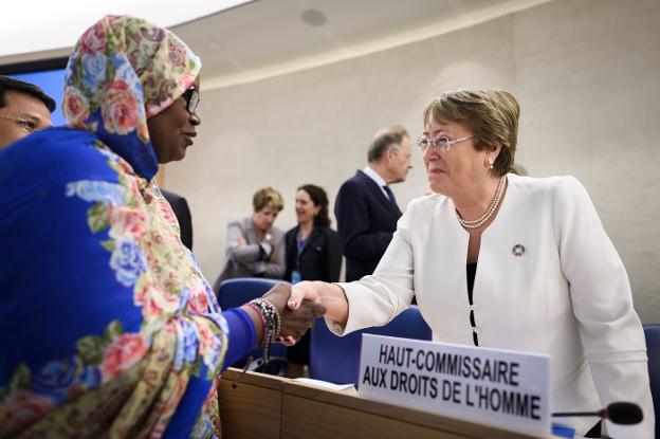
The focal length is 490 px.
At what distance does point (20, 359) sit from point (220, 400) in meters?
0.58

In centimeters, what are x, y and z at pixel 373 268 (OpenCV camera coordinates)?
(27, 30, 300)

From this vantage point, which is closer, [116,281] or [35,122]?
[116,281]

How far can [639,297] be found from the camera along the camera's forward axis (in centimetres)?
360

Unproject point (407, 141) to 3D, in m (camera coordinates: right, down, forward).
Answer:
(0.52, -0.53, 3.29)

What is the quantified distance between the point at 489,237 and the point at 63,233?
120 centimetres

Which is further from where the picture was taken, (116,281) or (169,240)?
(169,240)

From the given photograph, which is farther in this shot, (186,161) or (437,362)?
(186,161)

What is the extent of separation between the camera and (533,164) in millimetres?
4156

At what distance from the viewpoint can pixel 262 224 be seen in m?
4.37

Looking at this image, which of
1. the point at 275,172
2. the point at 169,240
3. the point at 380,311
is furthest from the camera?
the point at 275,172

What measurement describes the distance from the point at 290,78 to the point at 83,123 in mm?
4972

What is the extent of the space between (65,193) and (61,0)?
15.8ft

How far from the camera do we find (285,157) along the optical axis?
19.0ft

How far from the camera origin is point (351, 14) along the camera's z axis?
4.58 m

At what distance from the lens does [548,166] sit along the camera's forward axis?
407 centimetres

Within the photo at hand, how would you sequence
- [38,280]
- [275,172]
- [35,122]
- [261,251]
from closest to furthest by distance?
[38,280], [35,122], [261,251], [275,172]

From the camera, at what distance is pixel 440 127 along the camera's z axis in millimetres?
1647

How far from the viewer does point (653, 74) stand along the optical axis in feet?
12.0

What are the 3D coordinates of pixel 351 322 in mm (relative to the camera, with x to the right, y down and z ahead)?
(70, 333, 1585)

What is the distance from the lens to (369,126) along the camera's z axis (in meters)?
5.17

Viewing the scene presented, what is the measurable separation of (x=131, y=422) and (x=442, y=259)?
3.61 ft

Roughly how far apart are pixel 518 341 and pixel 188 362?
983 millimetres
